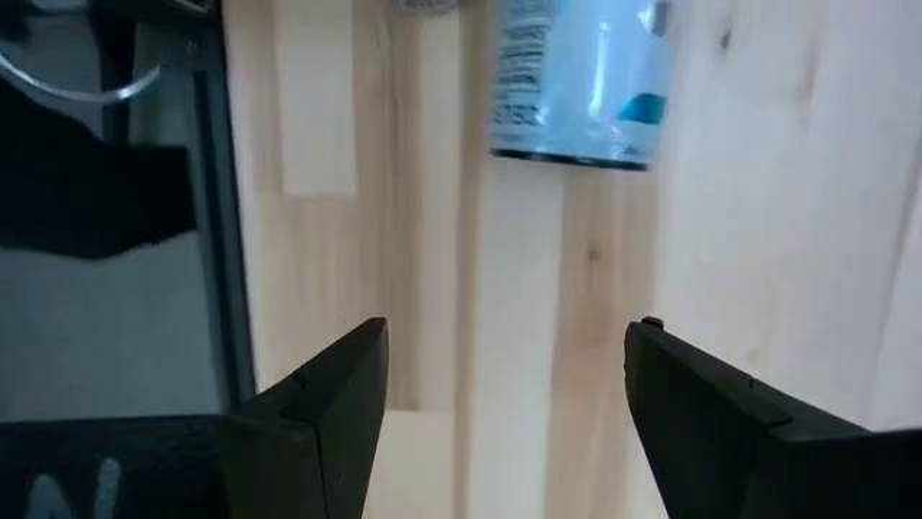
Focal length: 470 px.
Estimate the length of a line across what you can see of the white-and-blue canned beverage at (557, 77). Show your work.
Real span ≈ 5.2 cm
Opposite edges: (496, 73), (667, 86)
Span in pixels = √((667 − 496)² + (86 − 73)²) = 171 px
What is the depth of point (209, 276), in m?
0.212
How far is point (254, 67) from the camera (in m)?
0.195
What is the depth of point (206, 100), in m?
0.196
